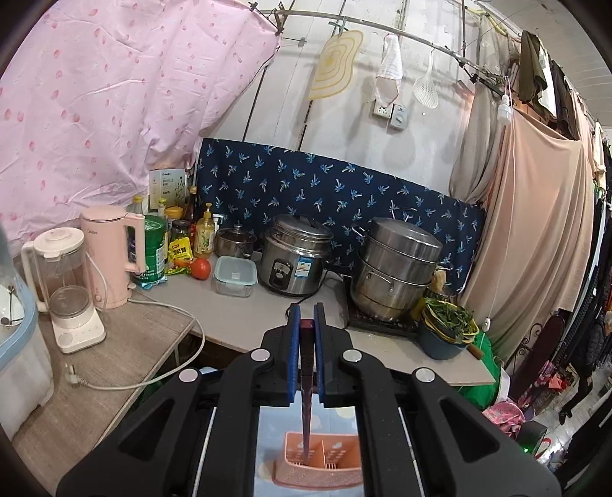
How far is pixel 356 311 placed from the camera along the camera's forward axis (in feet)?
2.599

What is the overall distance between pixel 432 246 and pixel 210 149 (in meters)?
1.030

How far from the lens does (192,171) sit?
3.379ft

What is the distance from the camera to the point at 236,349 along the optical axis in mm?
552

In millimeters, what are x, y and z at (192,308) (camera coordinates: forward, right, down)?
(628, -341, 181)

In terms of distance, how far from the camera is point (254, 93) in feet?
3.234

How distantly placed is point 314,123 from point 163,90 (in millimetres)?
703

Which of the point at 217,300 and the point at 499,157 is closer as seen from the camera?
the point at 217,300

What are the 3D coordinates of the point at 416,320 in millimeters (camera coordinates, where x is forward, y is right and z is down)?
(793, 415, 274)

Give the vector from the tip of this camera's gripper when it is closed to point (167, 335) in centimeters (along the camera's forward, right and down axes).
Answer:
(33.3, -33.3, 17.3)

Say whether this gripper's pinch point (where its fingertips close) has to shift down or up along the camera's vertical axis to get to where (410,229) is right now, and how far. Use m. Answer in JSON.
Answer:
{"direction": "up", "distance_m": 0.093}

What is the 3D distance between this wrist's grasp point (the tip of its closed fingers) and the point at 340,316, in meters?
0.731

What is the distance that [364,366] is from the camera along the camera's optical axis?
6.8 centimetres

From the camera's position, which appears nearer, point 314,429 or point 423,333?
point 314,429

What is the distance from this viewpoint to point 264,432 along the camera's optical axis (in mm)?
369

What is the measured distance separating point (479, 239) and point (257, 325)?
3.539 feet

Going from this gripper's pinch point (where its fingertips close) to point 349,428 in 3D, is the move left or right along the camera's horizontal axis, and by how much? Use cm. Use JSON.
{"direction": "right", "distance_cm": 9.6}

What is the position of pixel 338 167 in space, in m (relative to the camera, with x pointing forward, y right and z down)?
(0.967, 0.136, -0.348)

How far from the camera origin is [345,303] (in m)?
0.922

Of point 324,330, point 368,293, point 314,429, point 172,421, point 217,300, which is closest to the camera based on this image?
point 172,421

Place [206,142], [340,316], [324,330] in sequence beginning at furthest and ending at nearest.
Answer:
[206,142], [340,316], [324,330]

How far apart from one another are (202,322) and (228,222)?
0.634 meters

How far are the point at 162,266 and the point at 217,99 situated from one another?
74.8 cm

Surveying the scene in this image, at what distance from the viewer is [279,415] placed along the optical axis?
42.1 cm

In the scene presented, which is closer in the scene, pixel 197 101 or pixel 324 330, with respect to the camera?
pixel 324 330

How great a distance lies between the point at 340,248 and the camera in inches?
43.77

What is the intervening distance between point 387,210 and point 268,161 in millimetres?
575
